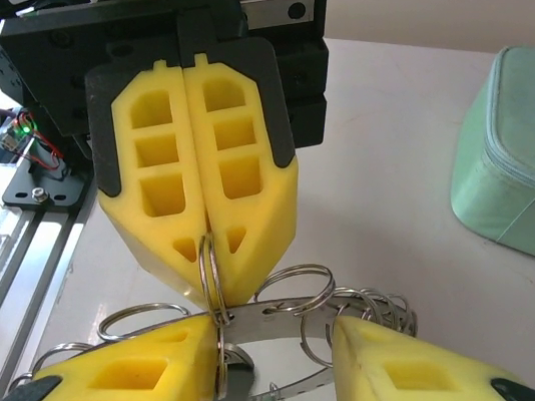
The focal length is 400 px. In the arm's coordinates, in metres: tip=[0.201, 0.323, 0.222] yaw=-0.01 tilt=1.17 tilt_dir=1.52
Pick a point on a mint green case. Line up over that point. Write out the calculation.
Mint green case: pixel (523, 174)
Spot straight below the gripper: below the image
Error right in the image ≈ 0.217 m
Error up in the image ≈ 0.187 m
Image right, in the arm's axes = (cos(yaw), sin(yaw)) = (cos(-0.01), sin(-0.01)) = (1.000, -0.010)
Image up, in the arm's axes = (-sin(yaw), cos(yaw)) = (0.010, 1.000)
Move = error right × image right + error up × image up = 0.217 × (1.000, -0.010) + 0.187 × (0.010, 1.000) = (0.219, 0.185) m
Goal = tip + move = (0.201, 0.323) + (0.219, 0.185) = (0.420, 0.508) m
Distance to move = √(0.219² + 0.185²) = 0.287 m
Already lined up (within 0.02 m)? 0.287 ≥ 0.02, so no
